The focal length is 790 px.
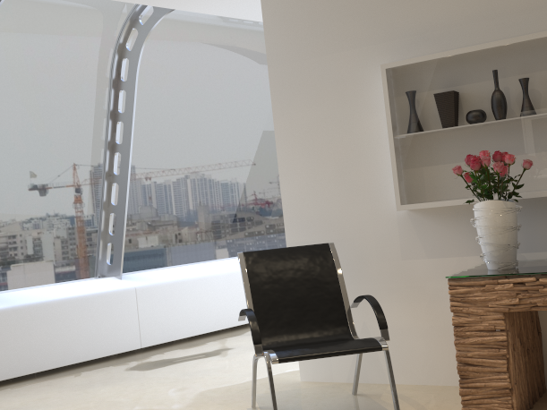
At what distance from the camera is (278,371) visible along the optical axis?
6.01 metres

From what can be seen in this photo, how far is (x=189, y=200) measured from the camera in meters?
8.42

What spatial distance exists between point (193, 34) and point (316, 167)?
9.78 ft

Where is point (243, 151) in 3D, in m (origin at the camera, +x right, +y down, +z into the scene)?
(-0.34, -0.60, 8.88)

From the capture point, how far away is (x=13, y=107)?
6677mm

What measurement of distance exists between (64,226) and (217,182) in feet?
6.49

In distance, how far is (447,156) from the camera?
4.84m

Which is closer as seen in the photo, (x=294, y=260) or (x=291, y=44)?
(x=294, y=260)

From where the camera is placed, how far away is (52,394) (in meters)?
5.88

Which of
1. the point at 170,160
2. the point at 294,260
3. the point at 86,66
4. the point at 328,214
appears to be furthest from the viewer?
the point at 170,160

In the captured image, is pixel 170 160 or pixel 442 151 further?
pixel 170 160

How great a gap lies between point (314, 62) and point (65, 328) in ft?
10.6

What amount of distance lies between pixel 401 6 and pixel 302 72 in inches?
31.4

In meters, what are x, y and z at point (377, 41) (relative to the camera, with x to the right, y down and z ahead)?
(0.67, -1.06, 5.20)

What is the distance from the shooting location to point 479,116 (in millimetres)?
4741

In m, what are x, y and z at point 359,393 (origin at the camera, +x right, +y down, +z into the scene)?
(0.53, 1.18, 5.07)

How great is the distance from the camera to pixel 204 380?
592 cm

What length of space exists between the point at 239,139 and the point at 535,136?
461 centimetres

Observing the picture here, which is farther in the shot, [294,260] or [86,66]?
[86,66]

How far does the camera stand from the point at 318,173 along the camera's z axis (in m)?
5.45

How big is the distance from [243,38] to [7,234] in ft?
10.5

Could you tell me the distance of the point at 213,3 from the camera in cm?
629

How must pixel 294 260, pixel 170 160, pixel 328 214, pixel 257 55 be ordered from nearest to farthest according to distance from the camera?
pixel 294 260 → pixel 328 214 → pixel 170 160 → pixel 257 55
